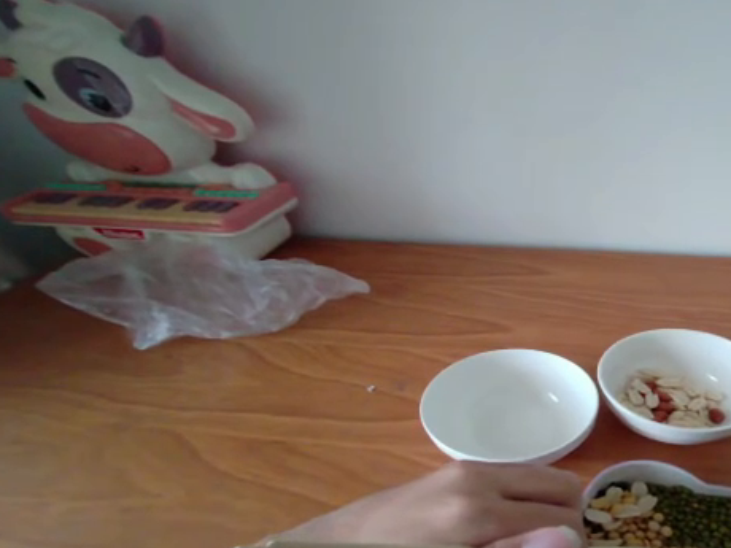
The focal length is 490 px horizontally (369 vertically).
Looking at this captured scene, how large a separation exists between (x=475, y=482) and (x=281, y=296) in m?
0.36

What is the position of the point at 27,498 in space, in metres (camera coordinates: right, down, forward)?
(-0.215, 0.203, 0.405)

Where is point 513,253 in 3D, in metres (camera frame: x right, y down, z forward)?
(0.161, -0.034, 0.553)

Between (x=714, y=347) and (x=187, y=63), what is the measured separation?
22.56 inches

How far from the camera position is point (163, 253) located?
62.1cm

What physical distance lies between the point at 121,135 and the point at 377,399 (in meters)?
0.43

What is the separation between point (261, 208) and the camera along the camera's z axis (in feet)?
1.97

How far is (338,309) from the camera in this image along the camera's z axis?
53.3 cm

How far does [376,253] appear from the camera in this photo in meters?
0.61

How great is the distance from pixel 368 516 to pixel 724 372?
0.27 m

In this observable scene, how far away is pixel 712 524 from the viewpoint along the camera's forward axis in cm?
20.7

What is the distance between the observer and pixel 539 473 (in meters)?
0.19

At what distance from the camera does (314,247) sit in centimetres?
65.5

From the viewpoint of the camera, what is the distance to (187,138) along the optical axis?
606 mm

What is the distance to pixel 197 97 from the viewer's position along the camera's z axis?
57.8cm

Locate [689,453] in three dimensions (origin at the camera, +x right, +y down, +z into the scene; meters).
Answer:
(0.224, 0.172, 0.289)
